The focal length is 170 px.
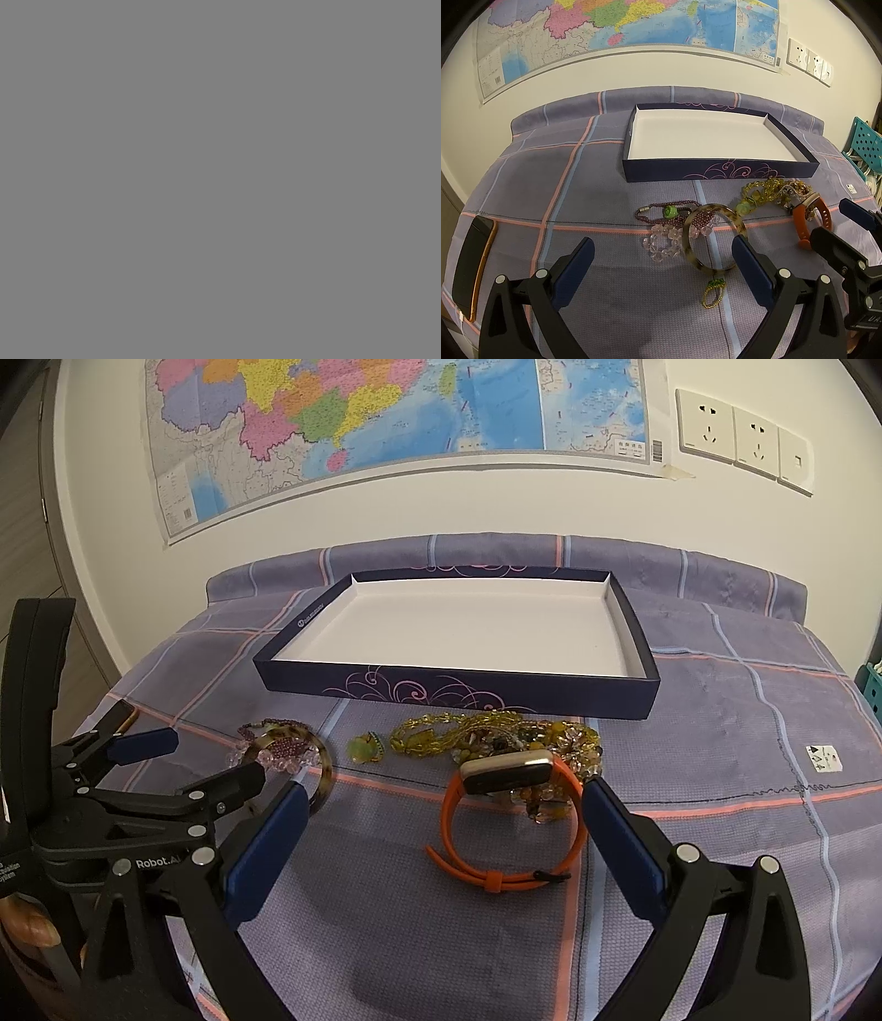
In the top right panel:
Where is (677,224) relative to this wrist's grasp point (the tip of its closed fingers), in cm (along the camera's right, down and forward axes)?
(1.4, -0.4, 2.1)

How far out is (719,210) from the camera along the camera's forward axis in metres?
0.15

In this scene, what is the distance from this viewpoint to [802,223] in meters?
0.13

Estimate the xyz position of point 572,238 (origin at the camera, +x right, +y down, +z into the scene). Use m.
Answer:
(-0.086, 0.046, 0.143)

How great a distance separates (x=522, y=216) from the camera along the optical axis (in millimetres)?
154

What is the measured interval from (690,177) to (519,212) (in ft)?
0.73

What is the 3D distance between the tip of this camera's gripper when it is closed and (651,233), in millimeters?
24

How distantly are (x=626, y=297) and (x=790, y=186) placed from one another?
0.734ft

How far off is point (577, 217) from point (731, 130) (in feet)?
0.95

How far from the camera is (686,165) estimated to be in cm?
18.0

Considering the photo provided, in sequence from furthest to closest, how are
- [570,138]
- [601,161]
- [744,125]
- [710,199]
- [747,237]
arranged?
[744,125] > [570,138] > [601,161] > [710,199] > [747,237]

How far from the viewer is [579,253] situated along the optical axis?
0.267 feet

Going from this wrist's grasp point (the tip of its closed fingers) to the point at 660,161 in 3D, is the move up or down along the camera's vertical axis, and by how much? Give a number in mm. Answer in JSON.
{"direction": "up", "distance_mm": 65}

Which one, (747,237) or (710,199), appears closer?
(747,237)

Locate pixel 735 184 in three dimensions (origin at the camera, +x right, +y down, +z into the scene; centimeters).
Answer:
(9.2, -0.8, 19.6)

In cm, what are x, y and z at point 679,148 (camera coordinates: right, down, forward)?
(2.7, -6.3, 24.2)

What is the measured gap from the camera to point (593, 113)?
0.36m

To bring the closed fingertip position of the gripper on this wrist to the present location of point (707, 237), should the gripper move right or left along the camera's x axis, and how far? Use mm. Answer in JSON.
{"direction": "right", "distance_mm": 43}

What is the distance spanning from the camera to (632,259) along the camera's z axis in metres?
0.13

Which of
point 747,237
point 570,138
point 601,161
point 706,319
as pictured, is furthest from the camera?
point 570,138

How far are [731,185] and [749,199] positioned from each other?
0.03 m

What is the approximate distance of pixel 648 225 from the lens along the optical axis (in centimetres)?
15.8

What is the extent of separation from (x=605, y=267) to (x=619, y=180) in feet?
0.34

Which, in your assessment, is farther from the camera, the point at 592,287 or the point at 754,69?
the point at 754,69

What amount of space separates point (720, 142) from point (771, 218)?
14.9 centimetres

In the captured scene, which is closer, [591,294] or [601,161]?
[591,294]

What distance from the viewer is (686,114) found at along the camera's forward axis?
1.016 ft
